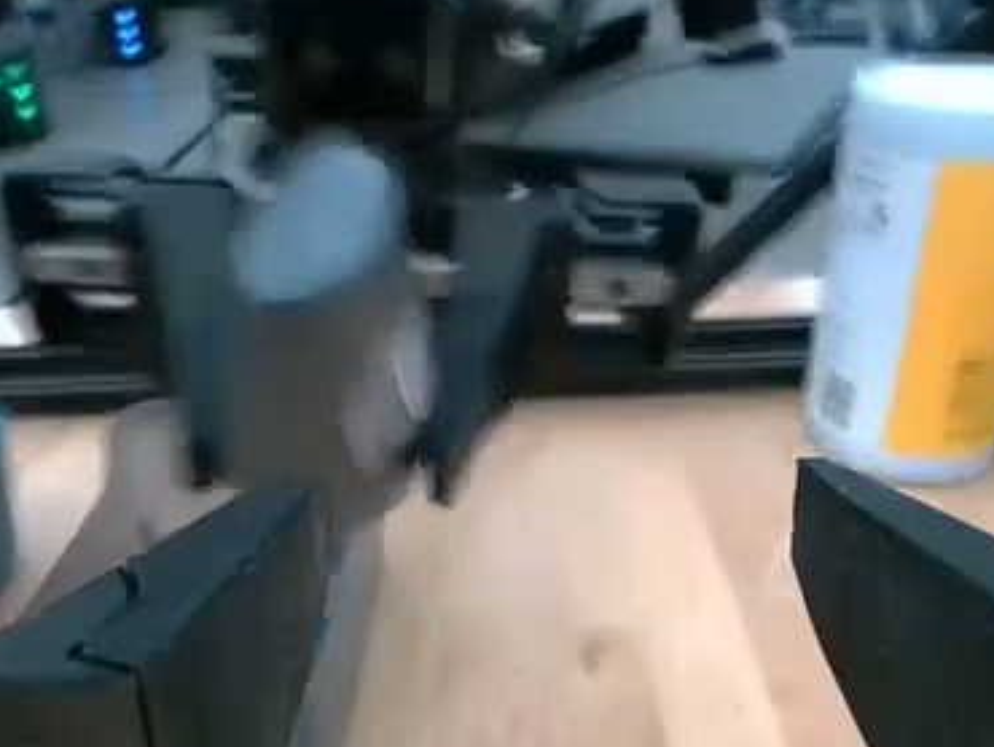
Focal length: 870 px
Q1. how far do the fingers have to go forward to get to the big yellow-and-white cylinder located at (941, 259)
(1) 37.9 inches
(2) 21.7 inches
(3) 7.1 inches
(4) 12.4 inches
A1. 4

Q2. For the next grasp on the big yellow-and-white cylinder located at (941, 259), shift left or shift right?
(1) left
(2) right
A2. 2

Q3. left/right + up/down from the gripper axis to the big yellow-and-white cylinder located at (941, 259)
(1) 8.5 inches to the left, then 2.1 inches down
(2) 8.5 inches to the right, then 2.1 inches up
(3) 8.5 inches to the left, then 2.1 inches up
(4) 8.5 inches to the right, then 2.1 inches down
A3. 4

